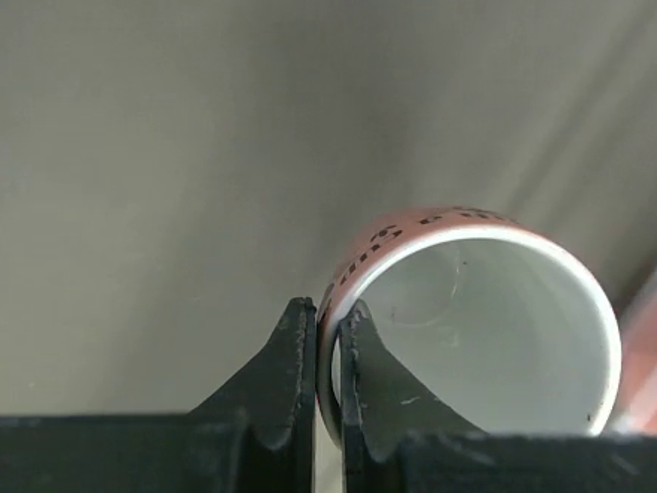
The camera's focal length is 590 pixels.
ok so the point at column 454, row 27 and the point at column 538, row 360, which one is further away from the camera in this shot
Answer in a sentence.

The point at column 454, row 27 is deeper.

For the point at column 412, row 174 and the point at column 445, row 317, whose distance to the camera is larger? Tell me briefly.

Farther: the point at column 412, row 174

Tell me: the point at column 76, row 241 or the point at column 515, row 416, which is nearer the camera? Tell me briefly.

Should be the point at column 515, row 416.

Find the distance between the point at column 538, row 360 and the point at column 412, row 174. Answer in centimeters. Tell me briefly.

Roughly 10.6 cm.

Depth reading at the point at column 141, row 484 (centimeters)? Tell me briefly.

Roughly 3.2 cm from the viewpoint.

